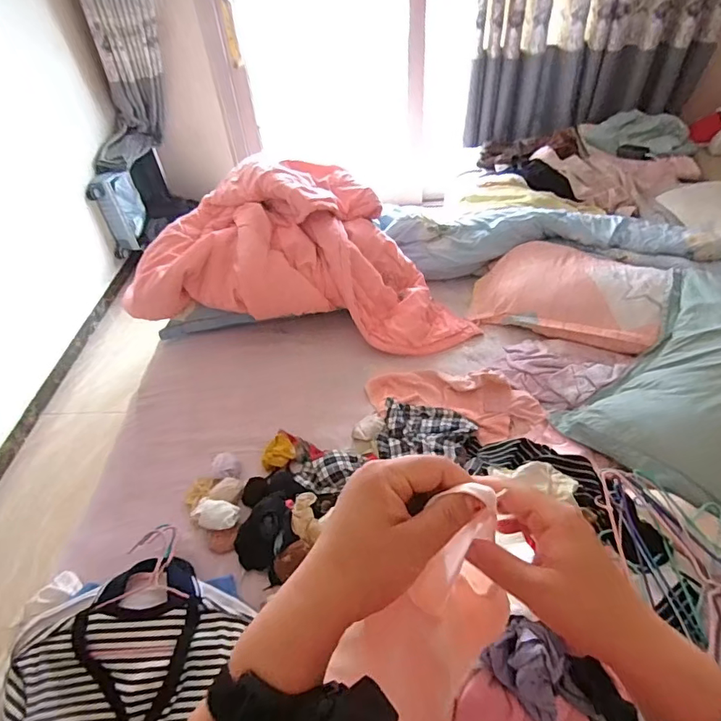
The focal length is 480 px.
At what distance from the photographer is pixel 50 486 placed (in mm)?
1709

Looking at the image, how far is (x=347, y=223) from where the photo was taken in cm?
140.2

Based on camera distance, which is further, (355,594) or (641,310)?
(641,310)

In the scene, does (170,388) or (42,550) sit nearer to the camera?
(170,388)

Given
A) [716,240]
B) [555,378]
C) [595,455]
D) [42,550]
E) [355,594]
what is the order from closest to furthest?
[355,594]
[595,455]
[555,378]
[716,240]
[42,550]

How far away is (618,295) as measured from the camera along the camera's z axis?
129.7 cm

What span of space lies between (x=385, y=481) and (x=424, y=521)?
3.2 cm

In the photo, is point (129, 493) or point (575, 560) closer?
point (575, 560)

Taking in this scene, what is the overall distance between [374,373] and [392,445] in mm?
316

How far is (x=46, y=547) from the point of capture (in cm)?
157.8

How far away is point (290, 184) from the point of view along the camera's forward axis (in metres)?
1.350

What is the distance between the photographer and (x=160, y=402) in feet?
4.290

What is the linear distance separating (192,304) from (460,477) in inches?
49.28

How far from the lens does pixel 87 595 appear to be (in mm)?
879

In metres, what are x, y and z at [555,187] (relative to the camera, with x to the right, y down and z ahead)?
(0.813, -0.723, 2.010)

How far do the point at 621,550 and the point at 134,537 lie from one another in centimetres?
100.1

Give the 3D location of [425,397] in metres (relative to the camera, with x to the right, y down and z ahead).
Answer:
(0.168, 0.096, 1.253)

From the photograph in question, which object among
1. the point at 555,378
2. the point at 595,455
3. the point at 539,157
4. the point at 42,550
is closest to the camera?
the point at 595,455

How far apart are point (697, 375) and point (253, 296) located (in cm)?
111.2

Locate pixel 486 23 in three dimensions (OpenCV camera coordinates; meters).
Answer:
(0.593, -1.586, 2.263)

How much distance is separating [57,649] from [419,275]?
1206 mm

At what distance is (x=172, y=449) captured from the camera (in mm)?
1209

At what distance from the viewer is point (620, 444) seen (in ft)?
3.504
